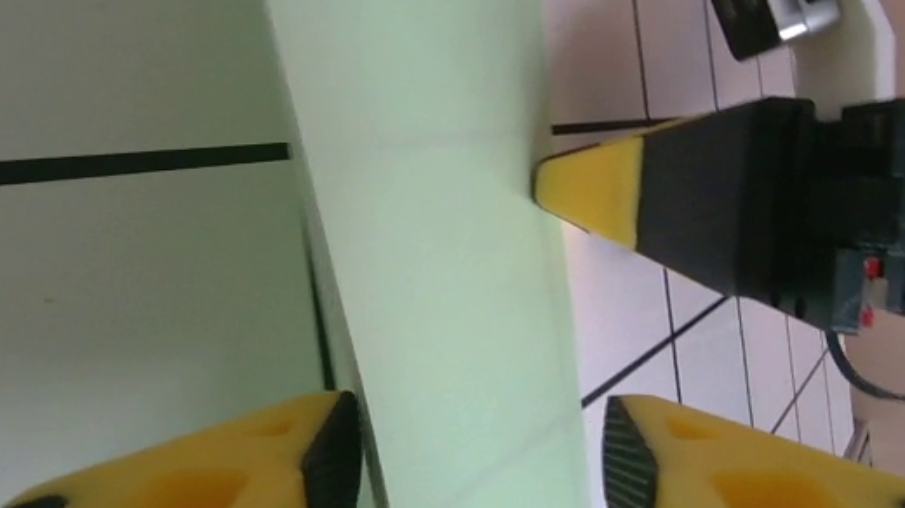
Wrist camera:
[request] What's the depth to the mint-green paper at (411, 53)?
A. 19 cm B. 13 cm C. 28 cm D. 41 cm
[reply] A
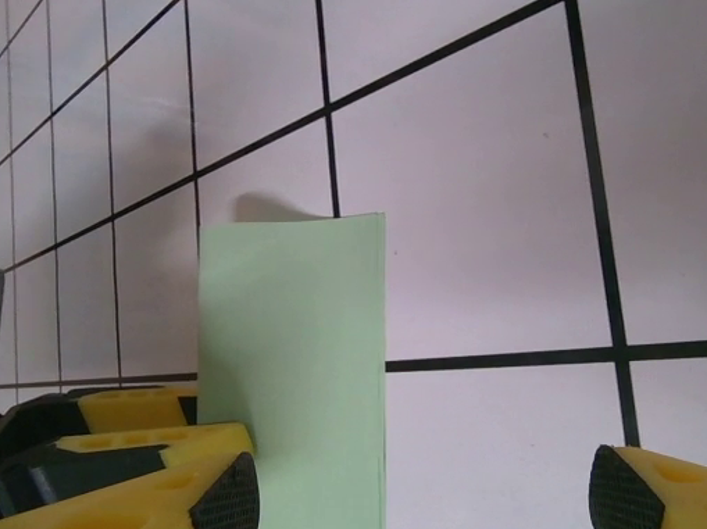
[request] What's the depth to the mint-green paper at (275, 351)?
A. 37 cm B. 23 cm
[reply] B
